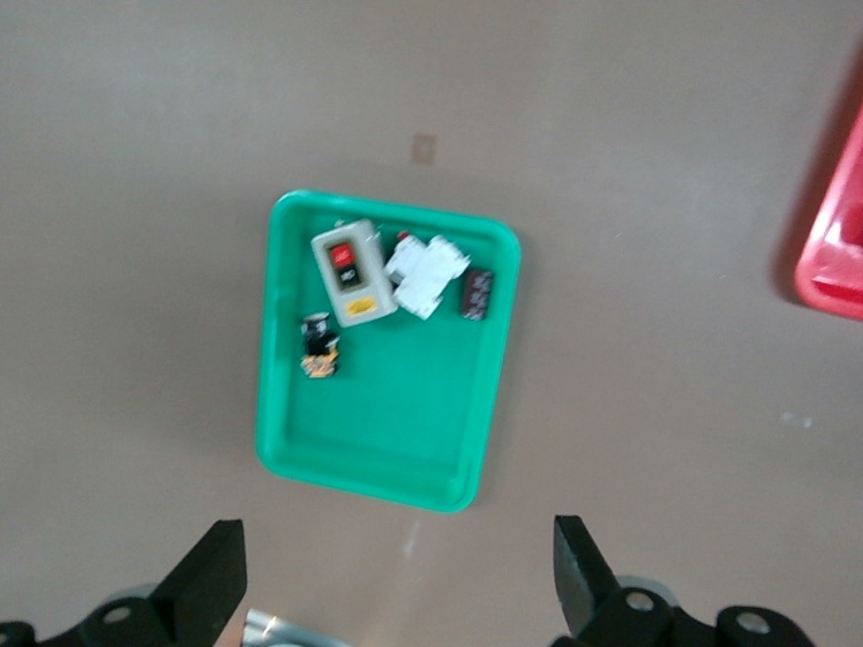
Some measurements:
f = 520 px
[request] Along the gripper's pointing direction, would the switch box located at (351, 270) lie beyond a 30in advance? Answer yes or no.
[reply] No
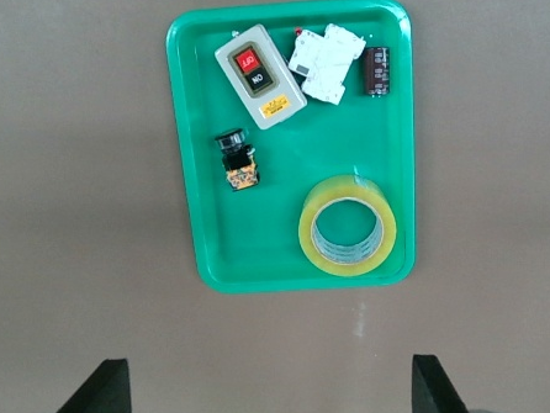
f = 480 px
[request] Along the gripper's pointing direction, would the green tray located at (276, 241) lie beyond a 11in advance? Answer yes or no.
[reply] Yes
